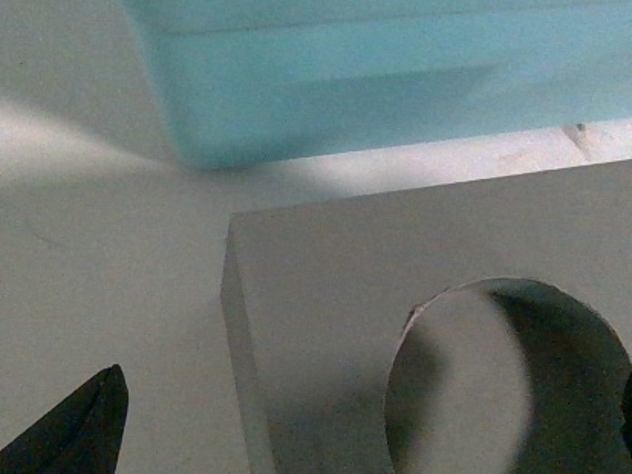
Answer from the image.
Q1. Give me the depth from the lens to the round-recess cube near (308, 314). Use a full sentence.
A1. The range from the camera to the round-recess cube near (308, 314) is 10.4 centimeters.

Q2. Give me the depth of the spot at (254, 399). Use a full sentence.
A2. The range from the camera to the spot at (254, 399) is 11.5 centimeters.

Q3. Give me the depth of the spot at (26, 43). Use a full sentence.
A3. The range from the camera to the spot at (26, 43) is 19.5 centimeters.

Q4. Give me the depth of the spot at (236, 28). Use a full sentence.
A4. The range from the camera to the spot at (236, 28) is 10.9 centimeters.

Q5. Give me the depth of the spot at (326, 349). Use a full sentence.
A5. The range from the camera to the spot at (326, 349) is 10.3 centimeters.

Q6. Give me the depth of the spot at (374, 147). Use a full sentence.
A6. The range from the camera to the spot at (374, 147) is 20.2 centimeters.

